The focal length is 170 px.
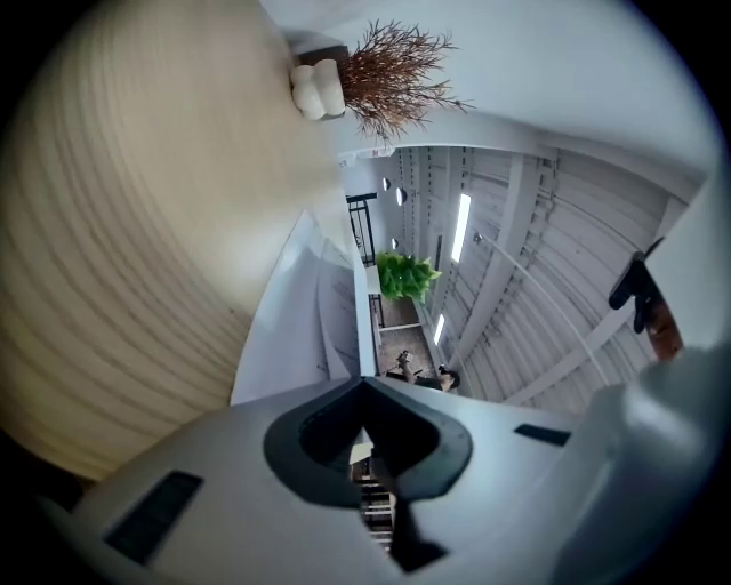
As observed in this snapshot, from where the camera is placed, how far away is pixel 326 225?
34.0 centimetres

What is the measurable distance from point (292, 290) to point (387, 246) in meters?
5.188

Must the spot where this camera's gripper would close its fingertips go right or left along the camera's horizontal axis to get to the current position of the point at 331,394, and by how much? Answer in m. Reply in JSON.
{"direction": "left", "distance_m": 0.026}

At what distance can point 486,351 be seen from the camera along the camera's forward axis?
2974mm

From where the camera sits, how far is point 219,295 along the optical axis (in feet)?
0.250

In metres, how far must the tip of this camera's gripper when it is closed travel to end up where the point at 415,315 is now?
4.558

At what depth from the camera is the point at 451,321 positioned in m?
4.180

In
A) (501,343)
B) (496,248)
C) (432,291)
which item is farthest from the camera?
(432,291)

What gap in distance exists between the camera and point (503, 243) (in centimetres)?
189.9

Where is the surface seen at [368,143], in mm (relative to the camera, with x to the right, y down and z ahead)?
(20, -1075, 1018)

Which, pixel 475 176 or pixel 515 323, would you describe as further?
pixel 475 176

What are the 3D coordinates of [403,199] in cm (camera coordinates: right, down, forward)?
(112.9, -275.3, 469.1)

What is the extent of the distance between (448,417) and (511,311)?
3.216 m

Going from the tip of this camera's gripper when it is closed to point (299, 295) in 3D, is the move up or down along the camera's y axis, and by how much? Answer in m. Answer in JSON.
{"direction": "up", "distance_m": 0.050}

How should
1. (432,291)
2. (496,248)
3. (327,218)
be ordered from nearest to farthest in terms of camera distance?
(327,218) < (496,248) < (432,291)

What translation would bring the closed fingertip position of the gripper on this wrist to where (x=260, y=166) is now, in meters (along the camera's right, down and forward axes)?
(-0.100, -0.165, 0.008)

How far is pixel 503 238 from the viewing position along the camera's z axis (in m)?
1.879

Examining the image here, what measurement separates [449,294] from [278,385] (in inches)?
181.83

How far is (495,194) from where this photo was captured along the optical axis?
2187 millimetres

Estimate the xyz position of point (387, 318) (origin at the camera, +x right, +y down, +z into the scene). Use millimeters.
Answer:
(571, 676, 4391)

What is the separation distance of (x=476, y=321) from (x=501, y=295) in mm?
688

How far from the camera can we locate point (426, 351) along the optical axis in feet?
13.948

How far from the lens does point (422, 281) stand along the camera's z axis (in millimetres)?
552

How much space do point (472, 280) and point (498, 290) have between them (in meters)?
0.894

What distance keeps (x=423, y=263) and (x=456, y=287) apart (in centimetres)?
390.1

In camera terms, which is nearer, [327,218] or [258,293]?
[258,293]

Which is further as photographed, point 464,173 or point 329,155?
point 464,173
